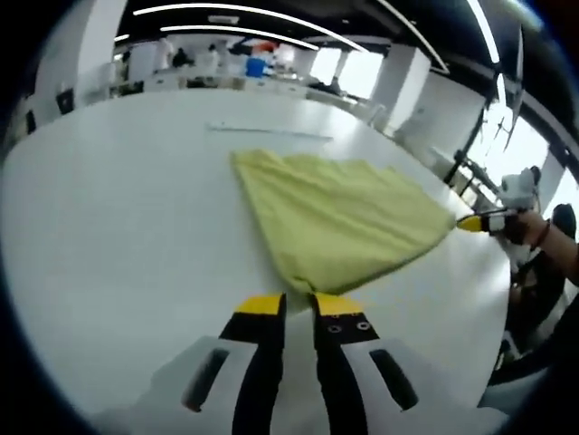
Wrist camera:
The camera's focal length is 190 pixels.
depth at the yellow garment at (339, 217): 19.9 cm
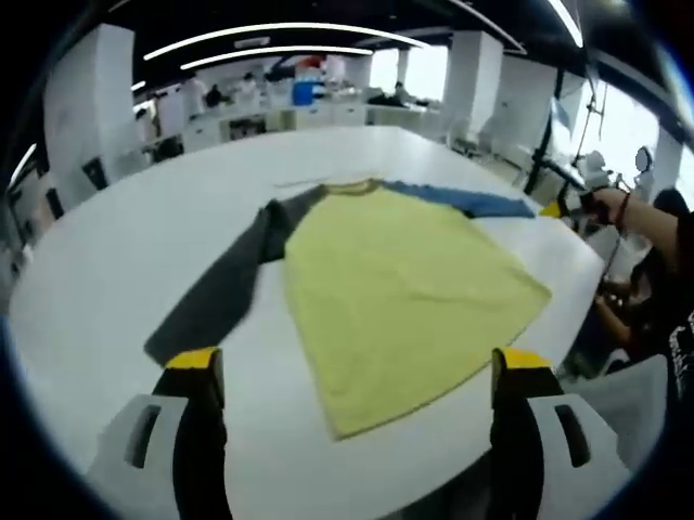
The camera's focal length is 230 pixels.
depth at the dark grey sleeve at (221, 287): 26.0 cm
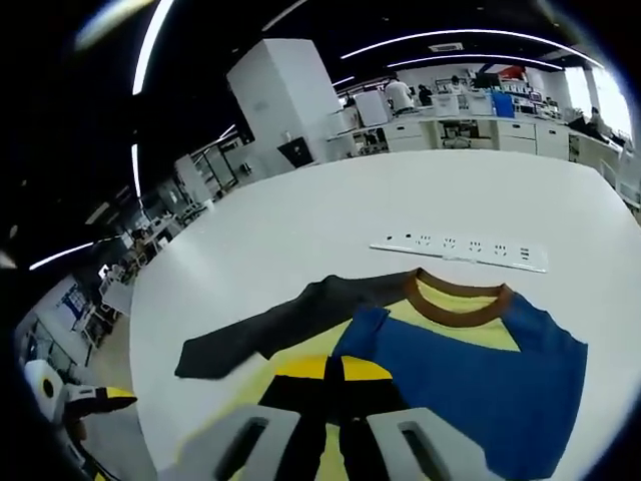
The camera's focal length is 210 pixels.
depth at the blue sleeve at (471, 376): 12.9 cm
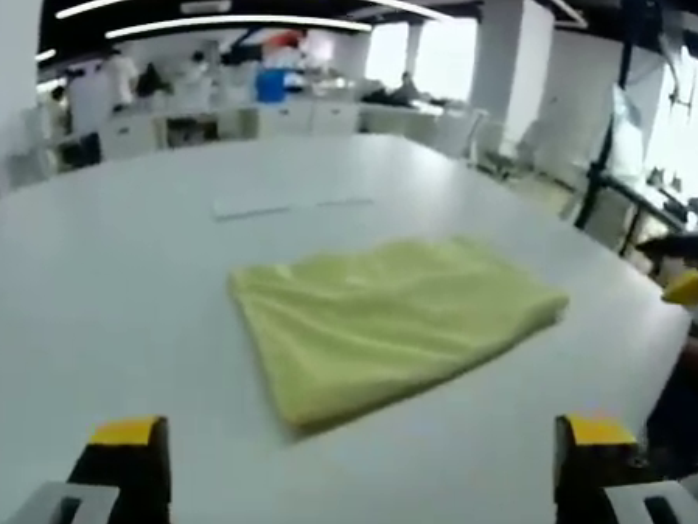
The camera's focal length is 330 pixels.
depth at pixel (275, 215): 53.3 cm
